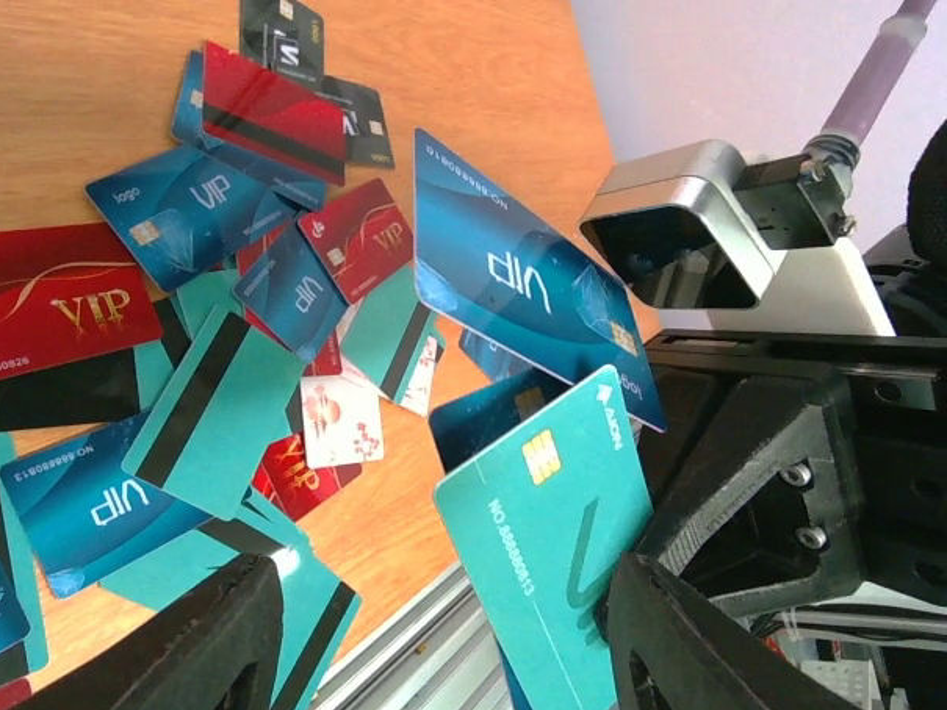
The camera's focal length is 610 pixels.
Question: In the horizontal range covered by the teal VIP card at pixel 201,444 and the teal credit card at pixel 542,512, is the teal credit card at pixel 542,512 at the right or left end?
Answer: Right.

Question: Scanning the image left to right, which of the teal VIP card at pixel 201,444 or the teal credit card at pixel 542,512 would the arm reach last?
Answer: The teal credit card.

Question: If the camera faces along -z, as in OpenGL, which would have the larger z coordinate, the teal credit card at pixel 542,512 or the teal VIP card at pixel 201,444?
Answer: The teal credit card.

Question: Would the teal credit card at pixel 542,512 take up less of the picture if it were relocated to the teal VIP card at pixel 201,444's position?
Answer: Yes.

